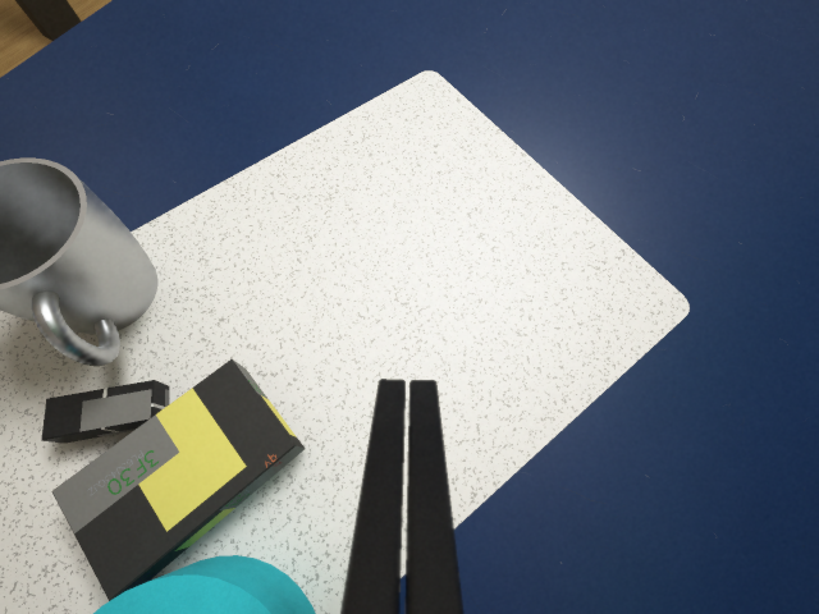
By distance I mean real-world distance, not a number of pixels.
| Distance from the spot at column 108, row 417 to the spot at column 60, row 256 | 87 mm |
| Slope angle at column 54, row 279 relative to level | 90° |
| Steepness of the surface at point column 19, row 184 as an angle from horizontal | 89° |
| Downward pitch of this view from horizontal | 68° |
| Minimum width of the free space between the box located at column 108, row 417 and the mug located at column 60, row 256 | 13 mm |
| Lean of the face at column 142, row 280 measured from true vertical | 8° |
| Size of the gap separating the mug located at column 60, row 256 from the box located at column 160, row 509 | 37 mm |
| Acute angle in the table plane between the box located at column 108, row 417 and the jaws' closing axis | 12° |
